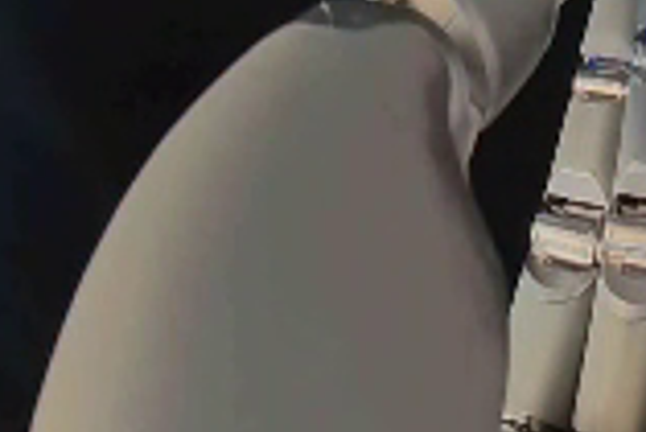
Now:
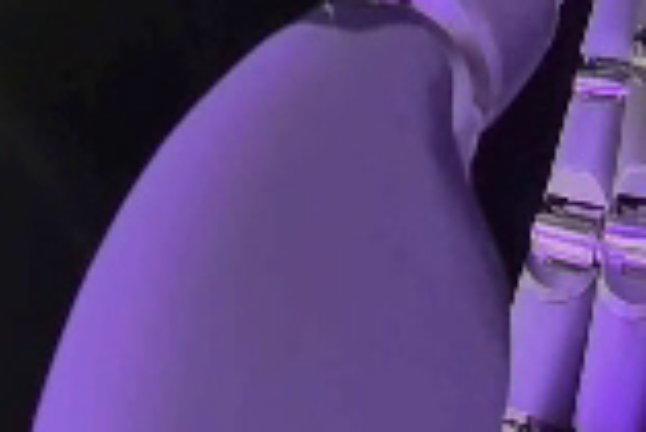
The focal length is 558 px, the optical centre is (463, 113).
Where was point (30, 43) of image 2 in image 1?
[49, 11]
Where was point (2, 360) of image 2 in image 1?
[32, 327]
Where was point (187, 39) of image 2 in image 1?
out of view
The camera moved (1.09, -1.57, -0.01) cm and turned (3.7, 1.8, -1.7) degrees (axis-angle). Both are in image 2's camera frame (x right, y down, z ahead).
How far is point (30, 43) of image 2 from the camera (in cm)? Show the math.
Match in image 1: (49, 11)
Lens distortion: too large to triangulate
Estimated depth ≈ 81.3 cm
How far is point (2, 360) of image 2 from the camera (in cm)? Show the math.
Match in image 1: (32, 327)
Lens distortion: too large to triangulate
Estimated depth ≈ 67.6 cm
